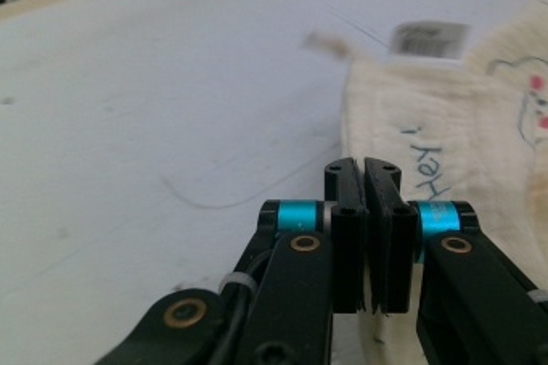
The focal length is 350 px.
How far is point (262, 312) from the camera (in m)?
0.05
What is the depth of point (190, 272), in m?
0.13
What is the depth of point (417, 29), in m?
0.22
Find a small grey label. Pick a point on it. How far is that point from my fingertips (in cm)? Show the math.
Where the fingertips would meet: pixel (356, 191), depth ≈ 11.2 cm
Small grey label: pixel (429, 36), depth ≈ 21.4 cm
Forward = object depth - fingertip depth = 21.4 - 11.2 = 10.2 cm
Right of the fingertips ≈ 5.5 cm
Down from the fingertips ≈ -9.0 cm
Distance = √(forward² + right² + down²) = √(10.2² + 5.5² + (-9.0)²) = 14.7 cm
